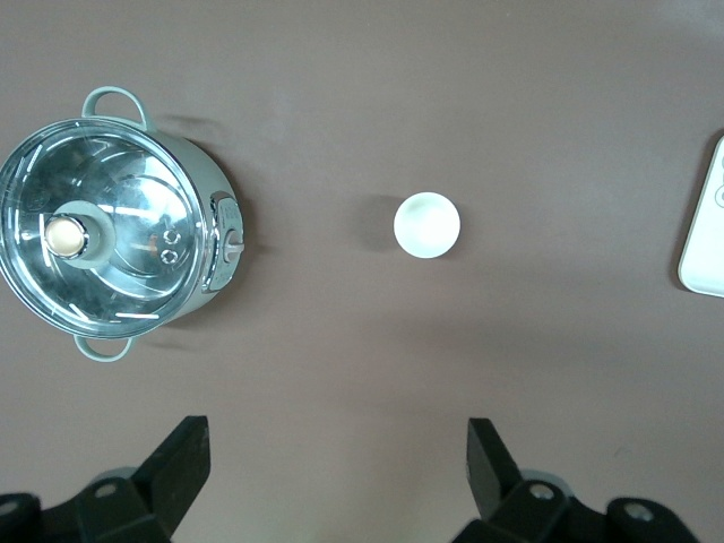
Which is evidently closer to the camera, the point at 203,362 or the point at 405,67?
the point at 405,67

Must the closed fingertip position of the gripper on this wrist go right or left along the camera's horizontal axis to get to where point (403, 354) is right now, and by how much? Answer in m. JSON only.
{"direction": "right", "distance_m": 0.064}

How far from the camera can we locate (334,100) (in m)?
0.573

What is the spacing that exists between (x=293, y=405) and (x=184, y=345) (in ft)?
0.593

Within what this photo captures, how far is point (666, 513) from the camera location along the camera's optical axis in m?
0.095

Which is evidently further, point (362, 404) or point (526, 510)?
point (362, 404)

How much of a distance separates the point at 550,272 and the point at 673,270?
0.168m

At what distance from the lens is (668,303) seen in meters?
0.604

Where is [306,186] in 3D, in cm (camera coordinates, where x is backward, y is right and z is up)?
(-59.3, -8.1, 12.2)

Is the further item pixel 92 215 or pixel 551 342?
pixel 551 342

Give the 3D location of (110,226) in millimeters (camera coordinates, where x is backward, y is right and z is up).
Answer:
(-448, -263, 51)

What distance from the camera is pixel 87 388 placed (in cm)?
65.1

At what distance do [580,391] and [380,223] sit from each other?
377 mm

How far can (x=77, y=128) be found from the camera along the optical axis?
0.461m

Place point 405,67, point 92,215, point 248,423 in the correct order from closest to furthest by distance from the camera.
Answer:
point 92,215 → point 405,67 → point 248,423

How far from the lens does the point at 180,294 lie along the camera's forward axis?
49.0 centimetres

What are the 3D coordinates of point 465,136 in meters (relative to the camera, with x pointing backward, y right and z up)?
(-0.576, 0.132, 0.184)

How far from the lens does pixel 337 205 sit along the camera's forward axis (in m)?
0.596

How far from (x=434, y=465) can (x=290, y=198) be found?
444 mm

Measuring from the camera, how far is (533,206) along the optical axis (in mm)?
588

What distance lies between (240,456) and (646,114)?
2.436 feet

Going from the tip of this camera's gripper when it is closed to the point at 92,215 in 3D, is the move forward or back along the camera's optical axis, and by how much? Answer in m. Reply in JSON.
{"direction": "forward", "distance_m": 0.273}

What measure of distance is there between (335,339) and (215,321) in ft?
0.572

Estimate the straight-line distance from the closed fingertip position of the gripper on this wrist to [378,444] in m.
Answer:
0.523

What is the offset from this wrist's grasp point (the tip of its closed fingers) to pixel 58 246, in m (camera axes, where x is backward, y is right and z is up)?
(-0.258, -0.289, 0.092)

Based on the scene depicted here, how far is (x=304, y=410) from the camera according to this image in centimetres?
64.7

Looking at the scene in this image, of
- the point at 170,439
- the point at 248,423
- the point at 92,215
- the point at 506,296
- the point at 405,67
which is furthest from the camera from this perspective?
the point at 248,423
